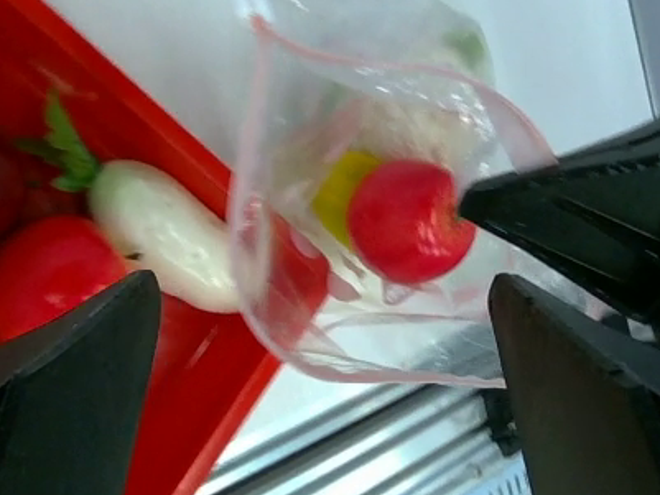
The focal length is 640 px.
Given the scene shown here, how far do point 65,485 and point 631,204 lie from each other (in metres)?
0.202

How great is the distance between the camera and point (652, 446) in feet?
0.255

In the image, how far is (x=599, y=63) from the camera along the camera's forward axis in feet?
2.158

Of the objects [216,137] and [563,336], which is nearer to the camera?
[563,336]

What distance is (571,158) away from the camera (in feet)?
0.782

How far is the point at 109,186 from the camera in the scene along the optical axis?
368 mm

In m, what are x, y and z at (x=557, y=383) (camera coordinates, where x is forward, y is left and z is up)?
(0.110, -0.039, -0.023)

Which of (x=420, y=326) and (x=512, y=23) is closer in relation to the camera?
(x=420, y=326)

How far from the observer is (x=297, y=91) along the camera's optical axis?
0.774 ft

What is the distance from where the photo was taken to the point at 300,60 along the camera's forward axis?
22.9 cm

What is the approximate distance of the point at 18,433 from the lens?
8.4 centimetres

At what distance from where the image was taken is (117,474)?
12.3 centimetres

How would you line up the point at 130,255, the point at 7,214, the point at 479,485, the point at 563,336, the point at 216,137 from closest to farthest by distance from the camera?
the point at 563,336 → the point at 7,214 → the point at 130,255 → the point at 216,137 → the point at 479,485

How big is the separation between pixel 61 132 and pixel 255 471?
26.7 cm

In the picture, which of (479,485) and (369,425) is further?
(479,485)

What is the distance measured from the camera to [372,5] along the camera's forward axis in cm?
51.2

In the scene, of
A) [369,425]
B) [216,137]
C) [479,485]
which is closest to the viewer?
[216,137]

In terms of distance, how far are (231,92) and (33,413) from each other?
39.0 centimetres

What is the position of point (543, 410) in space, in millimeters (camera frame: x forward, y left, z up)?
(117, -39, -29)

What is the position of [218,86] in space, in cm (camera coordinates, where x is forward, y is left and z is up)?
(44.8, 7.9, 11.4)

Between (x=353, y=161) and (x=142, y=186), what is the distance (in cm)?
16.3

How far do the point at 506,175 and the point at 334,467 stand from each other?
326 mm

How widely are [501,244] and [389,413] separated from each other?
281 millimetres
